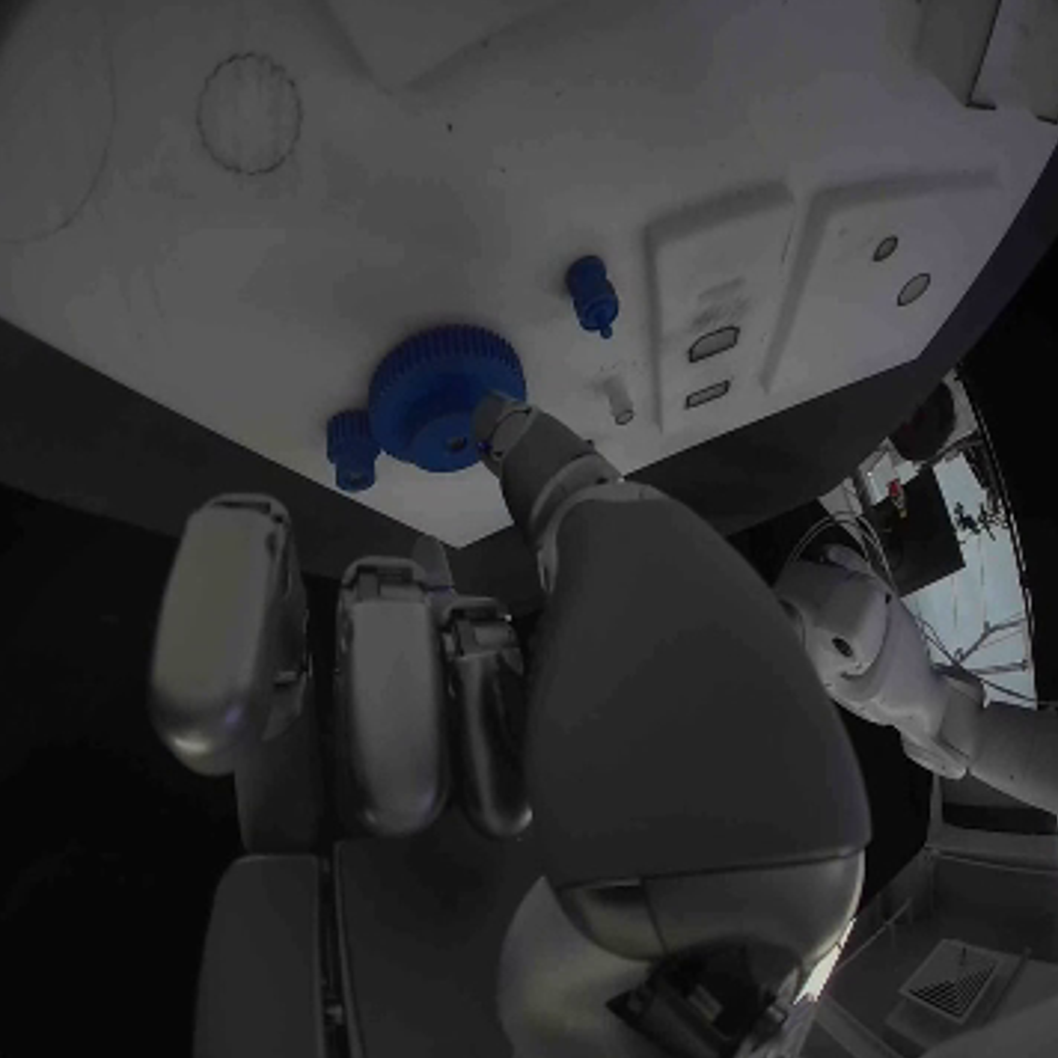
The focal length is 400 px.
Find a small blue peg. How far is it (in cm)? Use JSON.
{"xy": [592, 295], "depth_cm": 11.0}
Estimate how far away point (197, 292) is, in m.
0.075
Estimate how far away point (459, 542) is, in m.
0.286
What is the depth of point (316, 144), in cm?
6.0
